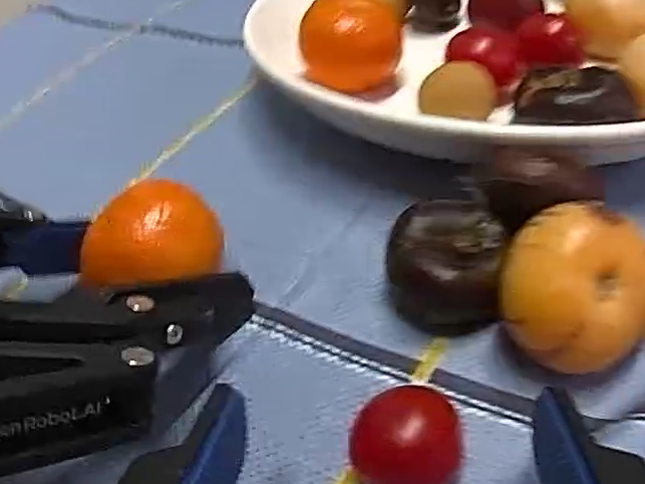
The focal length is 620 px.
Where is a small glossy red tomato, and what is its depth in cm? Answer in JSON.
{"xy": [404, 451], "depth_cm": 13.1}
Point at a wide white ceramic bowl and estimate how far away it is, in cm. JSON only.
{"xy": [387, 119], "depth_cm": 19.8}
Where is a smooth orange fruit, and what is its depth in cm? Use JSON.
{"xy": [158, 229], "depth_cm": 16.9}
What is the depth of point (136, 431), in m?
0.117
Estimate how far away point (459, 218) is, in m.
0.184
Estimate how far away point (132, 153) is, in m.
0.275
